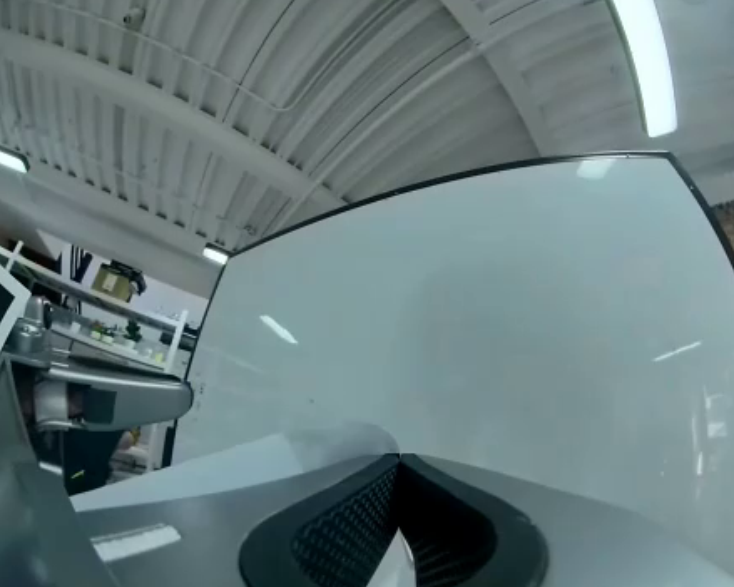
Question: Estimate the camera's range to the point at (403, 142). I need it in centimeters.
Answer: 155.1 cm

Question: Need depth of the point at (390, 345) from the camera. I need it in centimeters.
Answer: 34.7 cm

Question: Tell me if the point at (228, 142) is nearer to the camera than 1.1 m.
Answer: no

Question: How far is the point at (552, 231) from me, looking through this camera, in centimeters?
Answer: 29.9 cm

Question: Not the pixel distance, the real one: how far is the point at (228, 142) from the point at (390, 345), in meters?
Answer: 1.984 m

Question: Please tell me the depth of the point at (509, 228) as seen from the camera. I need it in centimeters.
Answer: 33.7 cm

